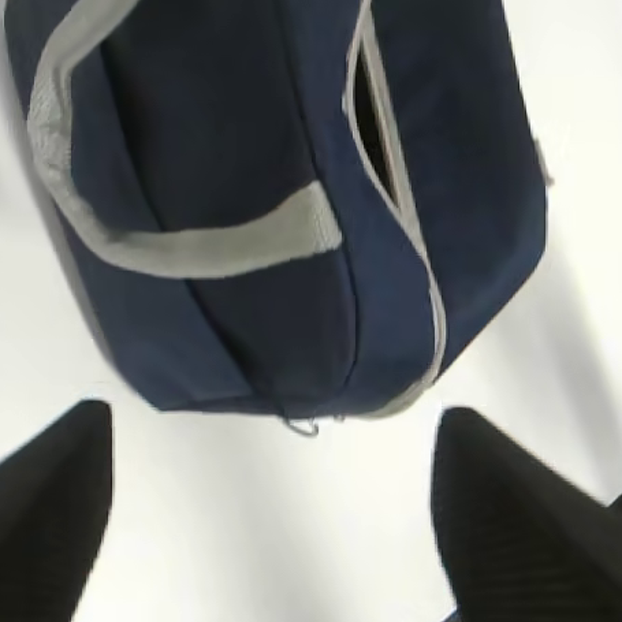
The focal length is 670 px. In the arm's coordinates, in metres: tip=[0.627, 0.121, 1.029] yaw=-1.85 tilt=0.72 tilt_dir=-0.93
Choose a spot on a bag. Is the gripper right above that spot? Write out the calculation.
Bag: pixel (233, 140)
Going straight down, the gripper lands at: (32, 437)
Error right in the picture: about 0.029 m
Error up in the picture: about 0.102 m
Picture right, in the arm's axes = (cos(yaw), sin(yaw)) = (cos(-1.85), sin(-1.85)) = (-0.276, -0.961)
Picture up, in the arm's axes = (-sin(yaw), cos(yaw)) = (0.961, -0.276)
Move = error right * picture right + error up * picture up = 0.029 * (-0.276, -0.961) + 0.102 * (0.961, -0.276) = (0.090, -0.056) m
New position = tip + move = (0.627, 0.121) + (0.090, -0.056) = (0.717, 0.065) m
Length of the move = sqrt(0.090^2 + (-0.056)^2) = 0.106 m
Lined up (within 0.02 m)? 0.106 >= 0.02, so no
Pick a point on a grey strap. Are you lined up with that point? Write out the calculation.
Grey strap: pixel (300, 228)
Going straight down, the gripper lands at: (32, 437)
Error right in the picture: about 0.043 m
Error up in the picture: about 0.067 m
Picture right, in the arm's axes = (cos(yaw), sin(yaw)) = (cos(-1.85), sin(-1.85)) = (-0.276, -0.961)
Picture up, in the arm's axes = (-sin(yaw), cos(yaw)) = (0.961, -0.276)
Move = error right * picture right + error up * picture up = 0.043 * (-0.276, -0.961) + 0.067 * (0.961, -0.276) = (0.053, -0.060) m
New position = tip + move = (0.627, 0.121) + (0.053, -0.060) = (0.680, 0.061) m
Length of the move = sqrt(0.053^2 + (-0.060)^2) = 0.080 m
Lined up (within 0.02 m)? 0.080 >= 0.02, so no
